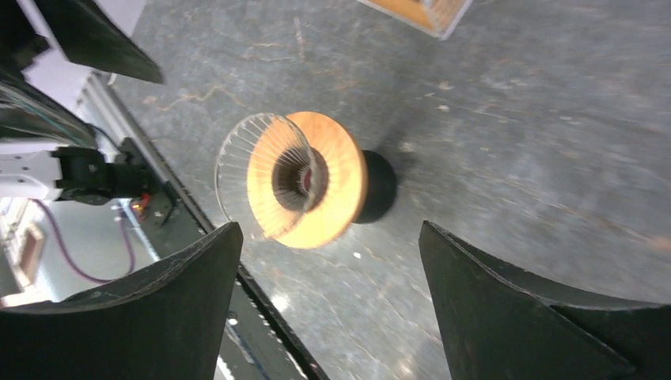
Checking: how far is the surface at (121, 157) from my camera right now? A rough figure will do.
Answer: 66 cm
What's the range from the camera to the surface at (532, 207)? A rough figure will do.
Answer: 34 cm
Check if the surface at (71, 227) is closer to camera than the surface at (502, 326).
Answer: No
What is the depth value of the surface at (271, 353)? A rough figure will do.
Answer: 49 cm
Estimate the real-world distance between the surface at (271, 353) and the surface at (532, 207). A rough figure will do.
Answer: 40 cm
